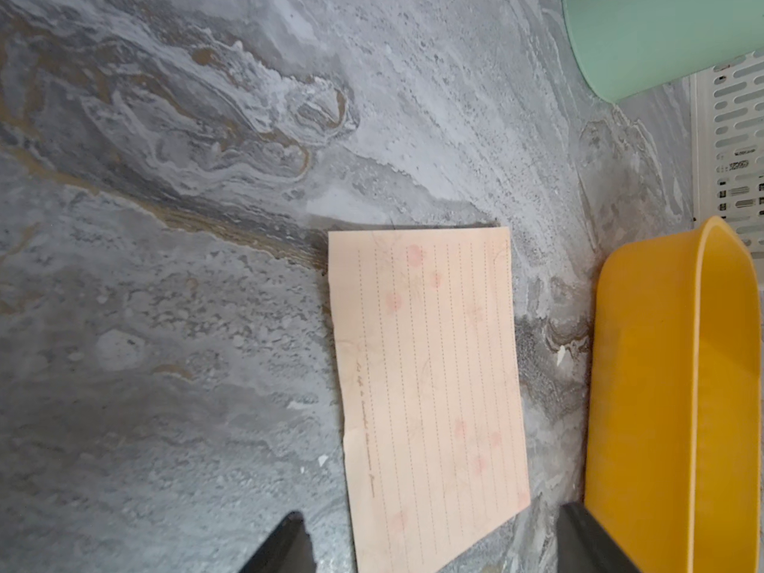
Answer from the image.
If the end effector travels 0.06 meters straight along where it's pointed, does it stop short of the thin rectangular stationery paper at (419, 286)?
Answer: Yes
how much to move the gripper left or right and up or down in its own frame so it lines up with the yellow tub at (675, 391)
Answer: Right by 0.129 meters / down by 0.054 meters
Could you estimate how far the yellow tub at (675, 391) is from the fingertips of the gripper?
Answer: About 0.177 meters
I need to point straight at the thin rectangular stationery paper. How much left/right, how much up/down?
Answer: Left by 0.007 meters / up by 0.015 meters
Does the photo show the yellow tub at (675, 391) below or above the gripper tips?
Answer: Above
